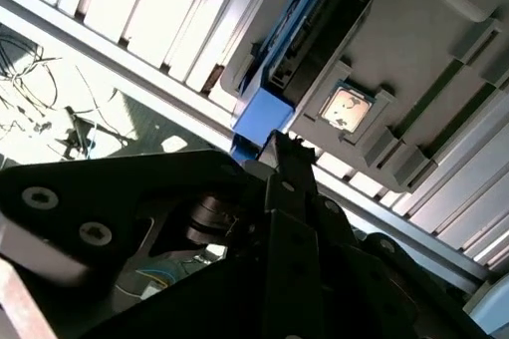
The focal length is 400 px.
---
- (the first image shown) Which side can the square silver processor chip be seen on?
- right
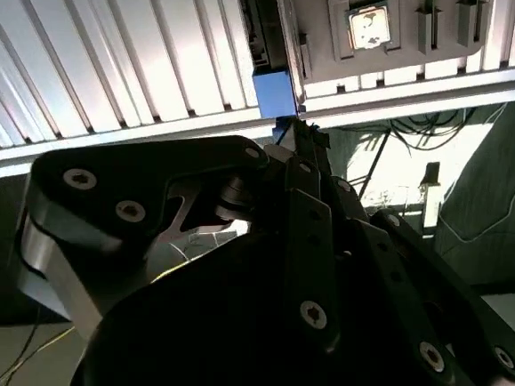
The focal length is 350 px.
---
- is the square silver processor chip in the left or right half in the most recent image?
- right
